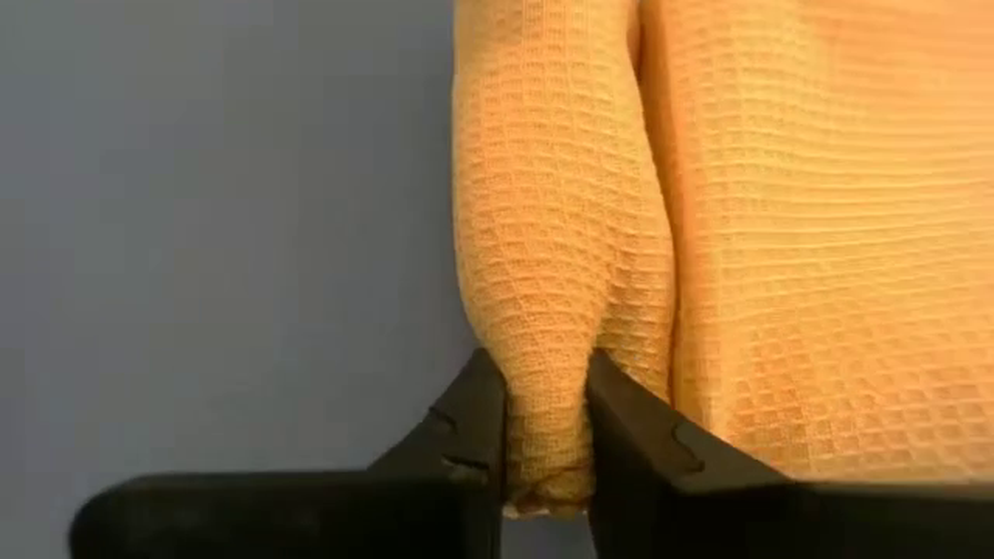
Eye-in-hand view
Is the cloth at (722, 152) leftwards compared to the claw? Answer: No.
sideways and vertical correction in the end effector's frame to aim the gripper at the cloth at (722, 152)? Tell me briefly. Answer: Shift 0.038 meters to the right and 0.044 meters up.
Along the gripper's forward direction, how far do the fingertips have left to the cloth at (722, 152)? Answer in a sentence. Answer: Moving straight along its axis, the tool tip reaches the level of the cloth at (722, 152) after 0.016 meters.
